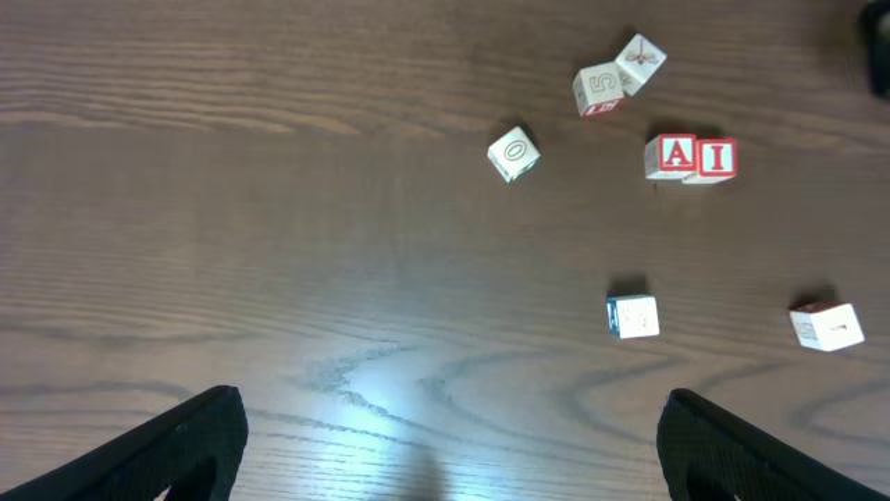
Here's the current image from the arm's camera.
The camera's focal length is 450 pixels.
the cube at (x=632, y=311) grasp width = 1.4 inches
the cube at (x=632, y=311) camera depth = 13.8 inches
spatial distance the cube at (x=632, y=311) to the block at (x=826, y=322) = 5.9 inches
